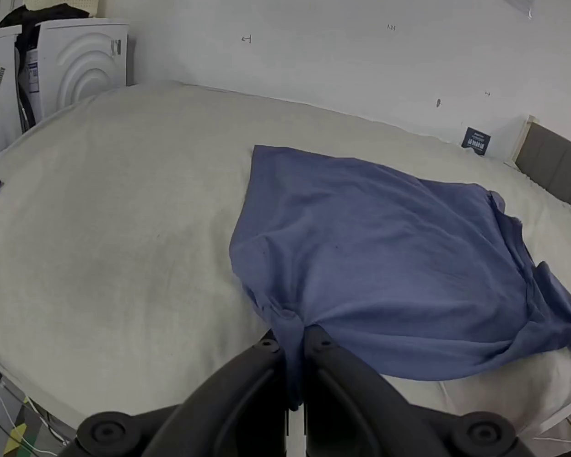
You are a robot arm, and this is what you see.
Input: Of pixel x=503, y=127 and pixel x=106, y=126, which one is farther from the camera? Format: JSON
Output: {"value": "pixel x=503, y=127"}
Input: Let me know the depth of pixel x=250, y=162. Measure in centimeters. Format: JSON
Output: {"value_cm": 47.1}
Input: How far is it from pixel x=106, y=126 over to pixel x=250, y=162? Measure in centimeters. Format: JSON
Output: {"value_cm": 41.3}
Input: What is the depth value of pixel x=169, y=239? Measure in centimeters. Format: JSON
Output: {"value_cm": 29.1}
Input: If I'm looking through this camera, how far away is pixel x=219, y=60? Measure in centimeters. Format: JSON
Output: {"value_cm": 107.2}
Input: What depth does the camera see pixel x=204, y=26 at? Measure in centimeters. Format: JSON
Output: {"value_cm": 97.1}
